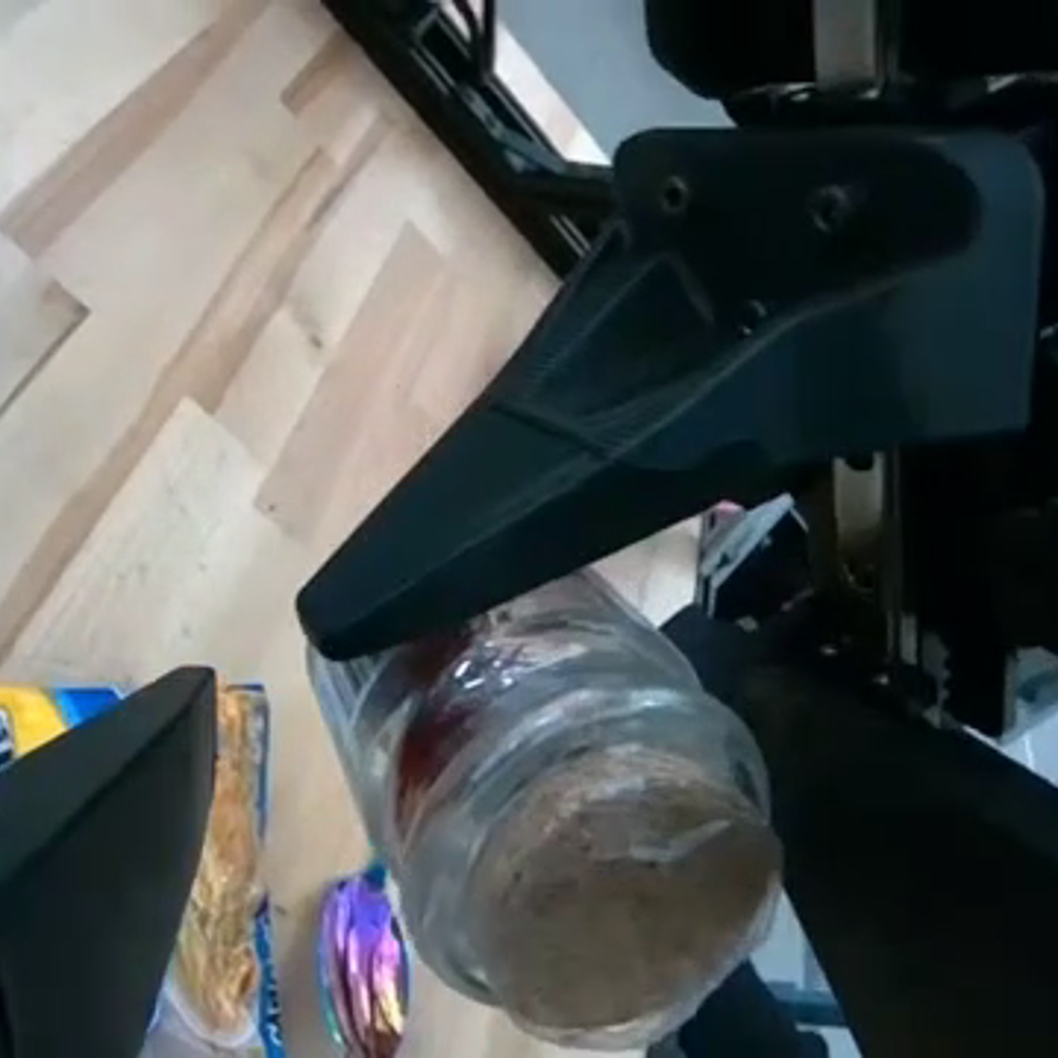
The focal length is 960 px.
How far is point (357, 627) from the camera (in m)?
0.100
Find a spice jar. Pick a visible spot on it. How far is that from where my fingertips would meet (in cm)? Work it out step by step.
Where the fingertips would meet: at (487, 705), depth ≈ 11.0 cm
Spice jar: at (556, 780), depth ≈ 8.4 cm
Forward = object depth − fingertip depth = 8.4 − 11.0 = -2.6 cm
Right of the fingertips ≈ 0.4 cm
Down from the fingertips ≈ 0.2 cm
Distance = √(forward² + right² + down²) = √((-2.6)² + 0.4² + 0.2²) = 2.6 cm
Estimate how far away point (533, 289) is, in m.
0.570
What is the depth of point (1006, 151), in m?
0.085
